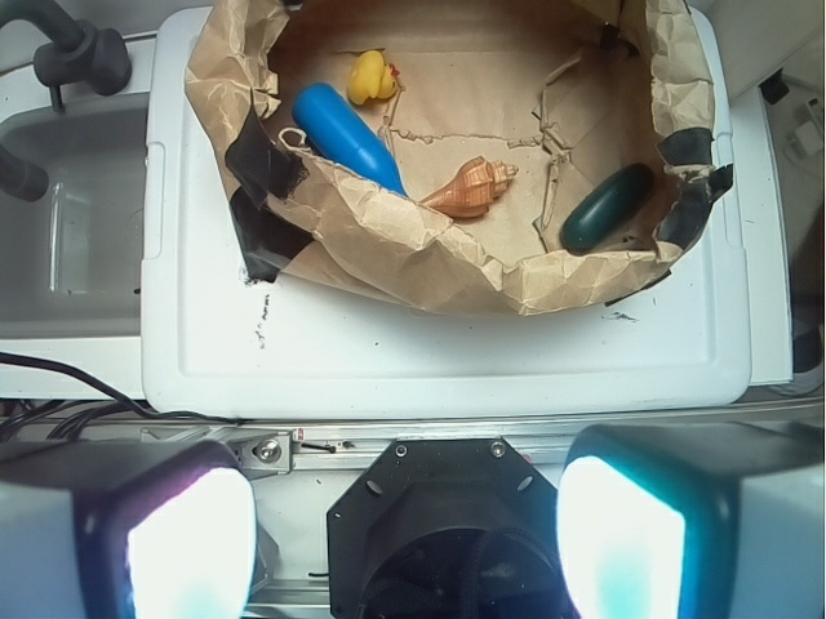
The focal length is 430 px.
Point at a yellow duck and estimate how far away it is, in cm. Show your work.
Pixel: (380, 87)
Edge pixels: (372, 50), (372, 97)
Size in the image = 97 − 50 = 47 px
Real size ≈ 3.1 cm
Distance from the camera = focal length × real size ÷ size in the image = 430 × 3.1 ÷ 47 = 28.4 cm
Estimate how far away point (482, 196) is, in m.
0.267
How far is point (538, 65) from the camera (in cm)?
28.5
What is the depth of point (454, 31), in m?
0.284
